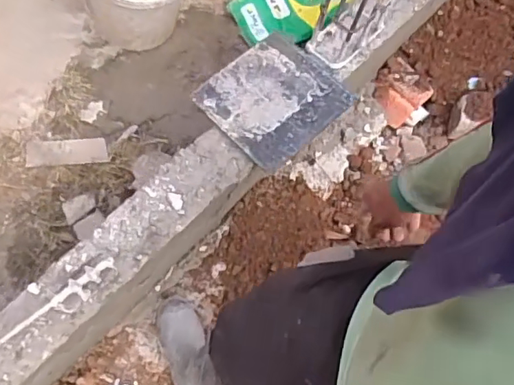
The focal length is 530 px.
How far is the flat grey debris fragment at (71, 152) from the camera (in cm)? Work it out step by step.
Edge pixels: (24, 154), (108, 150)
Physical size ≈ 22.6 cm
Size in pixels = √((108 − 24)² + (154 − 150)²) = 84 px
Distance = focal length × physical size / size in pixels = 530 × 22.6 / 84 = 142.6 cm
